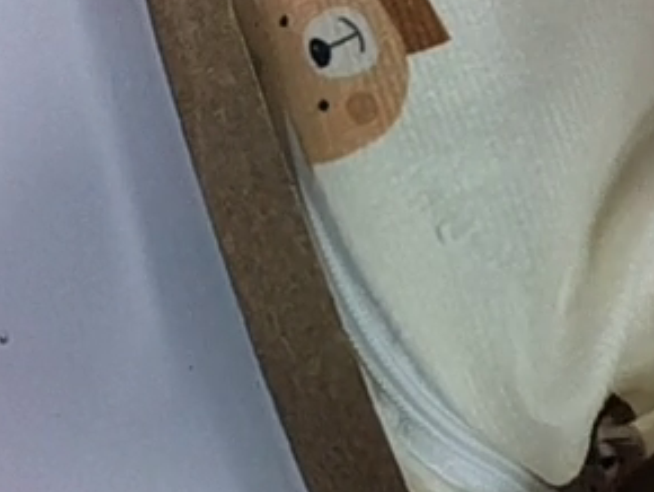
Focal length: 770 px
How far is the spot at pixel x=127, y=301 from where the picture was taken? I need it in centimetres. Leave out the unit. 24.8
Let me check the distance from the spot at pixel x=163, y=308 to the spot at pixel x=125, y=371. I need it in centimetres. Leave out the unit. 2.4
How far off is the spot at pixel x=84, y=312 from whoever took this picture? I need it in centimetres. Leave out the unit. 24.6
So how far away from us is the spot at pixel x=125, y=371 in this picture? I need it in centimetres. Leave out the unit. 24.3
Is it more than 10 cm from the camera to the spot at pixel x=3, y=470? True or false? True
Estimate, in the real 3D scene, the distance from the spot at pixel x=23, y=389 to the spot at pixel x=84, y=312. I need it in centimetres. Leave out the unit. 3.3
